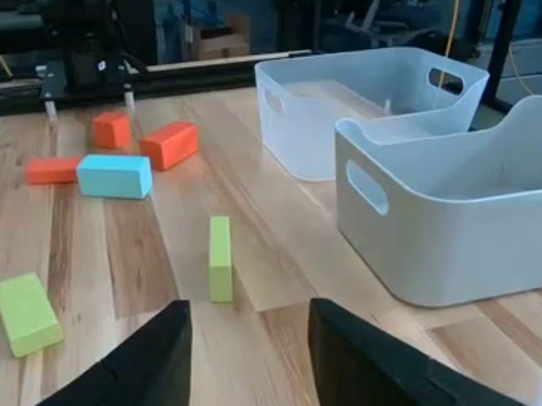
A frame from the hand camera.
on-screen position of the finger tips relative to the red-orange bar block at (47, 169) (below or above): below
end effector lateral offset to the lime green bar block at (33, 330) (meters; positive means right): -0.115
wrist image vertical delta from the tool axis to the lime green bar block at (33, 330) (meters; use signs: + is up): -0.096
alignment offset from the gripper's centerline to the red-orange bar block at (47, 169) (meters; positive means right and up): [-0.172, -0.050]
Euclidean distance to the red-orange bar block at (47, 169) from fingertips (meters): 0.414
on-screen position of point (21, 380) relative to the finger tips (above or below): below
